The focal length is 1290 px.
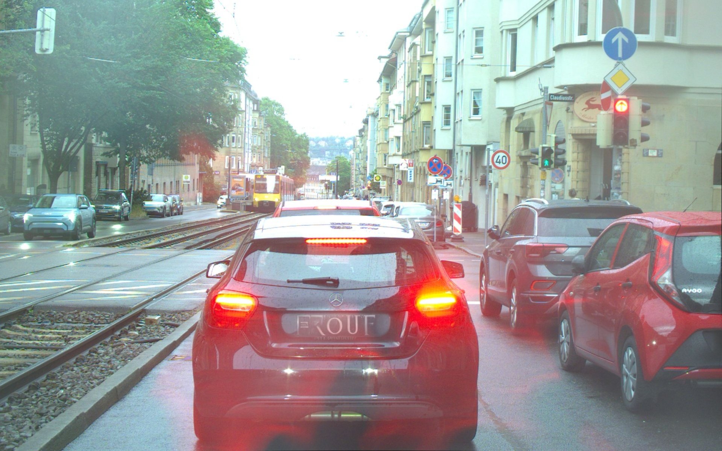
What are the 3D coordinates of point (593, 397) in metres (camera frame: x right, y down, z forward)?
(1.84, 1.37, 10.10)

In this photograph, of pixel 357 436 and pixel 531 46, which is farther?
pixel 531 46

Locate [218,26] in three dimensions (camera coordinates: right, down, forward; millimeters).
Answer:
(-8256, -11378, 76062)

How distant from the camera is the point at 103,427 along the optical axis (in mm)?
8510

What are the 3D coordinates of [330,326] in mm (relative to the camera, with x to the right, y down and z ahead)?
(-167, 619, 7576)

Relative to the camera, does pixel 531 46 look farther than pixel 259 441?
Yes

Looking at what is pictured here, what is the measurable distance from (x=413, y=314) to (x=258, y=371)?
38.1 inches

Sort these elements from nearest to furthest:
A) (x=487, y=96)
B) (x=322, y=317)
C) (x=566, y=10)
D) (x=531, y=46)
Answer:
(x=322, y=317)
(x=566, y=10)
(x=531, y=46)
(x=487, y=96)

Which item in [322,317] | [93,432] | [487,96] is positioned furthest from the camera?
[487,96]

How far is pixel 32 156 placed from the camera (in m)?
67.3

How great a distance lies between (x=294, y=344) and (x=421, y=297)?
0.80m

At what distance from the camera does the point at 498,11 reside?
56.7 m

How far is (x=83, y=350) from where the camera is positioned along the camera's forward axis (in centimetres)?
1255

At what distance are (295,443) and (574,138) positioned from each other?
3019cm

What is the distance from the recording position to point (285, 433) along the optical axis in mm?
7663

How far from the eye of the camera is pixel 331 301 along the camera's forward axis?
754 cm

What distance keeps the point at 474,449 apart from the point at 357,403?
2.68 feet

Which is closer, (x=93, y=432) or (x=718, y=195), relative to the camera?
(x=93, y=432)

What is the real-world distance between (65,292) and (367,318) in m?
12.3

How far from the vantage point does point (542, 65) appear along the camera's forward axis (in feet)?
147

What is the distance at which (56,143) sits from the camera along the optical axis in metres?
58.9

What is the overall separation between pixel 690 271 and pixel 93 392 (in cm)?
457

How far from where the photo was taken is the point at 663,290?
9.10 metres
